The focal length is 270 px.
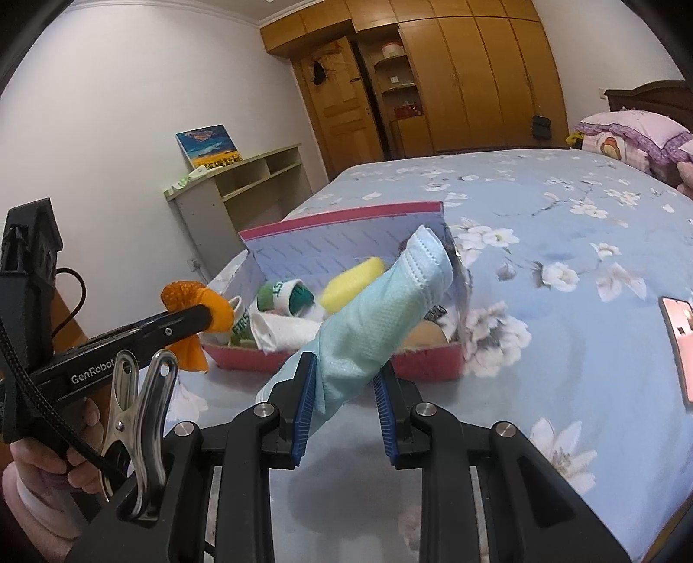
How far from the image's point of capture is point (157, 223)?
119.5cm

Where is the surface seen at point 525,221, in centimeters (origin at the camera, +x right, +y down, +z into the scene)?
(32.4, -12.6, 39.5)

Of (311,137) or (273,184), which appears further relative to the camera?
(311,137)

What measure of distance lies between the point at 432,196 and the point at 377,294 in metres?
0.56

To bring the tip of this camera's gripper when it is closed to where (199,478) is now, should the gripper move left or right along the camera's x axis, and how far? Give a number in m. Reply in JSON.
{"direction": "left", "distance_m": 0.044}

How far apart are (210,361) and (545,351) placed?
37.0cm

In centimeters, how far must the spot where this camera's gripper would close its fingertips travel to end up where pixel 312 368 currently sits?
3.0

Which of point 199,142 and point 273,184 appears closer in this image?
point 199,142

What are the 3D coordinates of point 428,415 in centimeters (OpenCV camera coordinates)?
(2.5, 3.9, 7.3)

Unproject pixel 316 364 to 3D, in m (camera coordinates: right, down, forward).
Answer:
(-0.014, 0.032, 0.112)

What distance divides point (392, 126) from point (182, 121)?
7.571 ft

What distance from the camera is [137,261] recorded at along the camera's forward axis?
1.09 metres

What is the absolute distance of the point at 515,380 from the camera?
179mm

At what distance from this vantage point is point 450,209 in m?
0.48

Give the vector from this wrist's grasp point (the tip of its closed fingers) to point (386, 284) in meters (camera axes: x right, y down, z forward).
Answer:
(0.014, -0.039, -0.028)

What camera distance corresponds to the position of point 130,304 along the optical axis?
1050 millimetres

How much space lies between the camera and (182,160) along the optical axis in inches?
51.51

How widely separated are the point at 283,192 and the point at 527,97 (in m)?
2.67

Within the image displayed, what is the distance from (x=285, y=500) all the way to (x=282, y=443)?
15.3 cm

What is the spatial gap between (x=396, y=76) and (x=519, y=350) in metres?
3.32

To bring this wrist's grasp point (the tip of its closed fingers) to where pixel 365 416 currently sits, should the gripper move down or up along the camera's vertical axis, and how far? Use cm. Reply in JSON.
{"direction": "down", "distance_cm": 6.8}

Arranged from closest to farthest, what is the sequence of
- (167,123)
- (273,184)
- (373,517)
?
(373,517), (167,123), (273,184)

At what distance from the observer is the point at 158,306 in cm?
121.5

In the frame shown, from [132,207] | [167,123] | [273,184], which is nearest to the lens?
[132,207]

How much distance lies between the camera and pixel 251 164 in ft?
5.19

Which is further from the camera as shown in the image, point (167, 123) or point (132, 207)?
point (167, 123)

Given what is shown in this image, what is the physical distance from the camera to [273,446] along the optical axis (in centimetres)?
6.6
